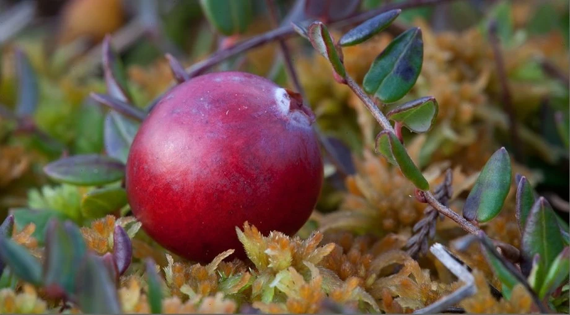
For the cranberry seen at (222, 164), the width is 13 millimetres.
